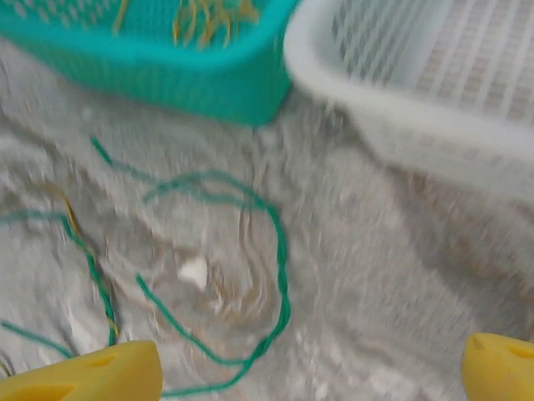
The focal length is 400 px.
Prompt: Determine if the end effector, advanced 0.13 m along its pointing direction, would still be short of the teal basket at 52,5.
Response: yes

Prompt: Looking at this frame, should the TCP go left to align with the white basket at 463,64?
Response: no

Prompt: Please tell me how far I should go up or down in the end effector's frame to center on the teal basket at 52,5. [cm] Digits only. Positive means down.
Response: -8.0

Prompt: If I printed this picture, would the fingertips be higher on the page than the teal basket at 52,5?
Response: no

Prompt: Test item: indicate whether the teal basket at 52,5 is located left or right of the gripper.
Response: left

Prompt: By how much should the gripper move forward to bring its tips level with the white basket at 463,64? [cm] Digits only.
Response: 23.2

